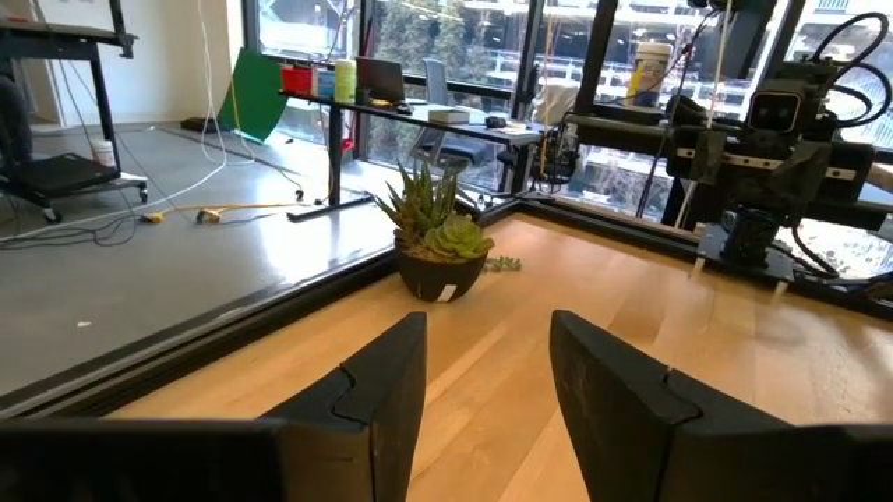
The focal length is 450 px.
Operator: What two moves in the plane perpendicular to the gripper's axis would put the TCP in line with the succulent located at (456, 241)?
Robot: Shift 0.5 cm to the left and 9.1 cm down.
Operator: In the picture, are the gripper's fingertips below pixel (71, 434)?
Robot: No.
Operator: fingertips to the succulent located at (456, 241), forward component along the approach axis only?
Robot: 34.7 cm ahead.
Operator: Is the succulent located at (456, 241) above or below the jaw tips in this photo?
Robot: In the photo, the succulent located at (456, 241) is above the jaw tips.
